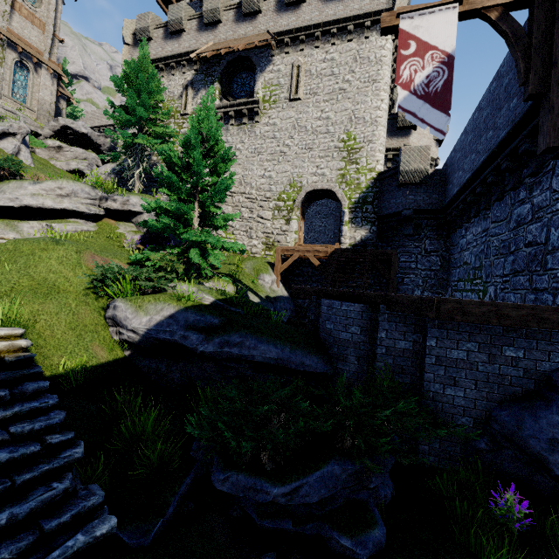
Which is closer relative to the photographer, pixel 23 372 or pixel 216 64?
pixel 23 372

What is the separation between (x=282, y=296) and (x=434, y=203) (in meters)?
9.05

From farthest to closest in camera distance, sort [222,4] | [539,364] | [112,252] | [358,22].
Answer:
[222,4] > [358,22] > [112,252] > [539,364]

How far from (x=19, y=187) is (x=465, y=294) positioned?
1846cm

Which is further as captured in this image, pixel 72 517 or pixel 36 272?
pixel 36 272

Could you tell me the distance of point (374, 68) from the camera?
1661 cm

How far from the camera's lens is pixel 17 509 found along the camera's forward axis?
3.19 metres

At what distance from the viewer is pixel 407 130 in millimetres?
19922

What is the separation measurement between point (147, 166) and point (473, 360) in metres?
19.6

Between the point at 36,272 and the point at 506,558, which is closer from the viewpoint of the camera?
the point at 506,558

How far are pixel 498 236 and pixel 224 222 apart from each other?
963 cm

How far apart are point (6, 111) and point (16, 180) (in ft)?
67.9

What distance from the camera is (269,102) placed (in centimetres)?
1864

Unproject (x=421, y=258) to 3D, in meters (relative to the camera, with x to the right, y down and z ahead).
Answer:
(7.47, -1.08, 14.70)

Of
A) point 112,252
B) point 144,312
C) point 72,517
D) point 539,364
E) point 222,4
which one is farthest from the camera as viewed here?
point 222,4

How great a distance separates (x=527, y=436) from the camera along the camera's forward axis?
496 cm

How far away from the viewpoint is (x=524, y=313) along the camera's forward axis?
197 inches

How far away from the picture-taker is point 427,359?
19.3 feet

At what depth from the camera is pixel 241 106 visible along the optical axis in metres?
18.8

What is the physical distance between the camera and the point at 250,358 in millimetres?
6848

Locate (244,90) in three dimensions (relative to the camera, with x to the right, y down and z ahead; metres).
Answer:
(-2.56, -13.68, 20.22)

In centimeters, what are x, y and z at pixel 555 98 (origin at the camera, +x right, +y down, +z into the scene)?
(518, -341, 525)

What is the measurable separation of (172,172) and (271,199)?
323 inches
